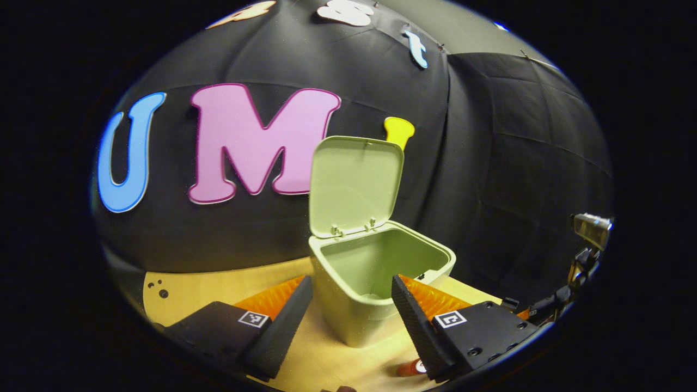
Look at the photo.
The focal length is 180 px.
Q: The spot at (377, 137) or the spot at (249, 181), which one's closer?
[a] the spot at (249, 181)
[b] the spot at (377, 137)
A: [a] the spot at (249, 181)
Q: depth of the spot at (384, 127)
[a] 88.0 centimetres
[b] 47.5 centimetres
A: [b] 47.5 centimetres
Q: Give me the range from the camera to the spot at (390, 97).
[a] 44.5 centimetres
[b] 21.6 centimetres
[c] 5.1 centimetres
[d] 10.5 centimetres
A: [a] 44.5 centimetres
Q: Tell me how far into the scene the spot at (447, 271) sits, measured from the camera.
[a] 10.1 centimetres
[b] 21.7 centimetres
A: [b] 21.7 centimetres
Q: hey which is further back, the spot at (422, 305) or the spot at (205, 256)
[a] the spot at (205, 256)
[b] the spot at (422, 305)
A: [a] the spot at (205, 256)
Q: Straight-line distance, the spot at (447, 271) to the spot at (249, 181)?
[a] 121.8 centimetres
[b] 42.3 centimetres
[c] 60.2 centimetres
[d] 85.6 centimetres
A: [b] 42.3 centimetres
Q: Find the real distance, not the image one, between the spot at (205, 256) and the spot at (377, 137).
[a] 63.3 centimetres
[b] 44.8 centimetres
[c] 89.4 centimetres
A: [a] 63.3 centimetres
